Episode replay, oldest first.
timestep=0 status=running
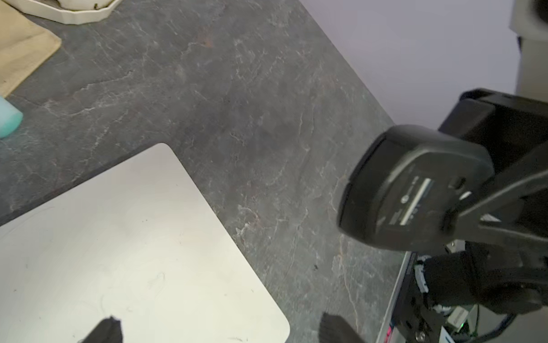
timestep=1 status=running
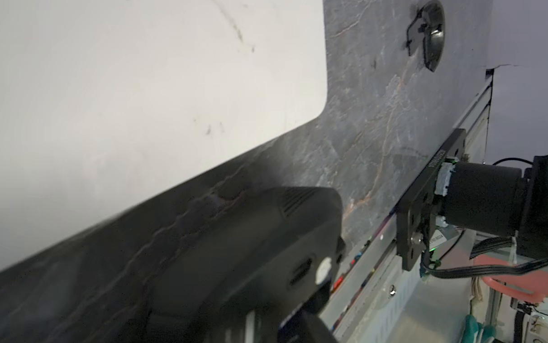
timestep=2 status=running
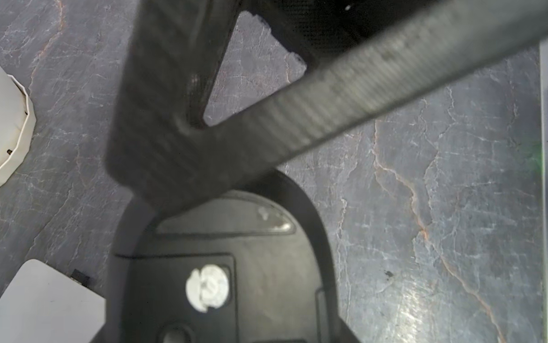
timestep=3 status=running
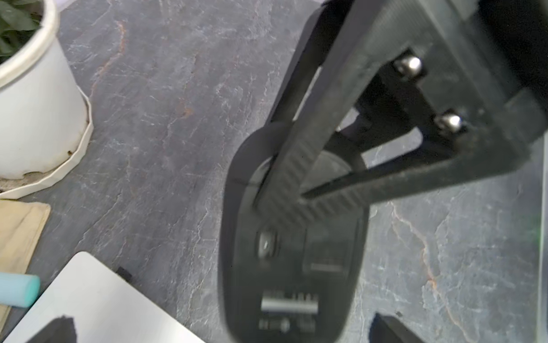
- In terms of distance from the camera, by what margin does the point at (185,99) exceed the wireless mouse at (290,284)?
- 27.9cm.
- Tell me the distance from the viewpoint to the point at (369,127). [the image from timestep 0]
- 58.7cm.
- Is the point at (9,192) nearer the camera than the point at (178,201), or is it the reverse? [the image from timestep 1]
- The point at (9,192).
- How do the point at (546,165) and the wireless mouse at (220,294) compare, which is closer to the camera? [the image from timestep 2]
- The wireless mouse at (220,294).
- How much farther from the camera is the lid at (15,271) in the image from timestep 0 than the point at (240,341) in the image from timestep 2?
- 11.0cm.
